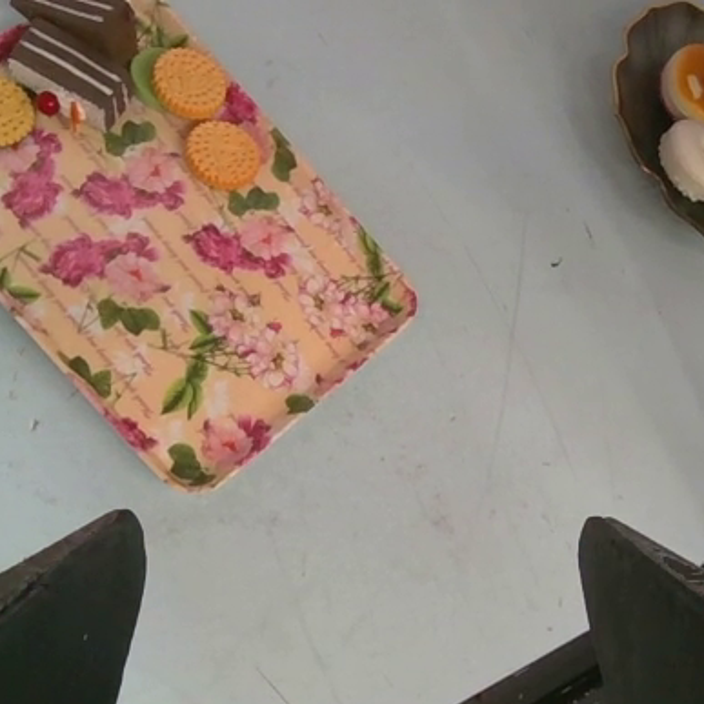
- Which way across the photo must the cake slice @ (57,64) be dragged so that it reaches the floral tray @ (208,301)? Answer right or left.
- Right.
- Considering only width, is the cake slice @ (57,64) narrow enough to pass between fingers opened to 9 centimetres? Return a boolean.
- True
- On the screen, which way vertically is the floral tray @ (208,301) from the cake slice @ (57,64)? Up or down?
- Down.
